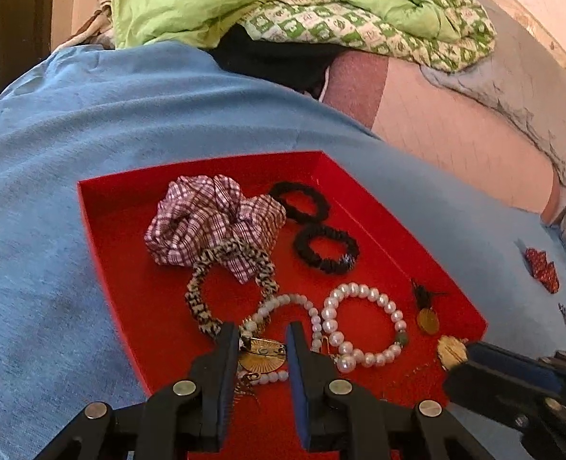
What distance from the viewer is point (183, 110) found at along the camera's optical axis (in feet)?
1.08

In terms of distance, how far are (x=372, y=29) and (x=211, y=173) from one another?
1.580ft

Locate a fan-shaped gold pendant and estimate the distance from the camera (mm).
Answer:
(263, 353), 116 mm

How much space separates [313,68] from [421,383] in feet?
1.91

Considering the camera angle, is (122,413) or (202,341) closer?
(122,413)

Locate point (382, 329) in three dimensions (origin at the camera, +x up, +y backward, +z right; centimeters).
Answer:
(-7.2, -19.9, 7.4)

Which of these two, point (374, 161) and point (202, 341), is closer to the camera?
point (202, 341)

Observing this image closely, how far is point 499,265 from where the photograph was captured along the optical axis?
0.35m

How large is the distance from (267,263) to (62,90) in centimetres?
37.9

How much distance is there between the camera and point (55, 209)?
0.17 metres

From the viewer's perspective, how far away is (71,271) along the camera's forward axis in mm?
148

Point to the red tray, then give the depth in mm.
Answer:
(112, 241), 172 mm

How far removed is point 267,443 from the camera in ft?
0.39

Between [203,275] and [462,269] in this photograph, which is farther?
[462,269]

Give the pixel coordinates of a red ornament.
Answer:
(541, 268)

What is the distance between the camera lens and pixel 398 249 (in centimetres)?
25.9

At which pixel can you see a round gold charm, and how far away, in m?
(428, 320), 0.218 m

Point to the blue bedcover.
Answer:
(2, 270)

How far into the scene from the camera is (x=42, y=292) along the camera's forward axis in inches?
5.10

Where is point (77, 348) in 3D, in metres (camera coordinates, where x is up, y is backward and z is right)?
(-0.061, -0.119, -0.109)

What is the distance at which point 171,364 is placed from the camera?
13.3 cm

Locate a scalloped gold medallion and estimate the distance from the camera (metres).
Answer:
[450,350], 0.107 metres

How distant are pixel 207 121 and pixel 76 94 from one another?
0.19 metres
